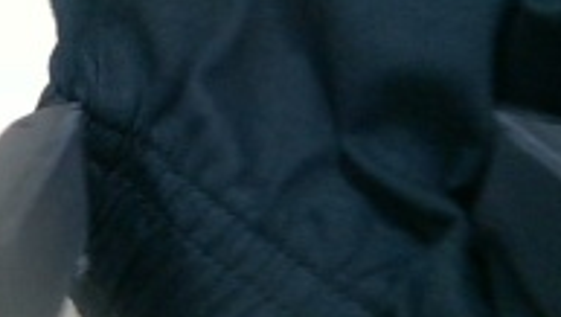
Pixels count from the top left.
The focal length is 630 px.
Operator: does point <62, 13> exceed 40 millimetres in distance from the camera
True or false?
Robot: true
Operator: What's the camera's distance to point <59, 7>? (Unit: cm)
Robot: about 11.0 centimetres
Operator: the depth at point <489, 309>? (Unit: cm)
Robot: about 8.3 centimetres
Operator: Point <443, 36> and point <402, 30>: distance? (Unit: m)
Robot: about 0.006 metres
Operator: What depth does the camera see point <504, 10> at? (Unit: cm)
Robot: about 9.5 centimetres
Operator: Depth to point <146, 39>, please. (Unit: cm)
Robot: about 10.0 centimetres
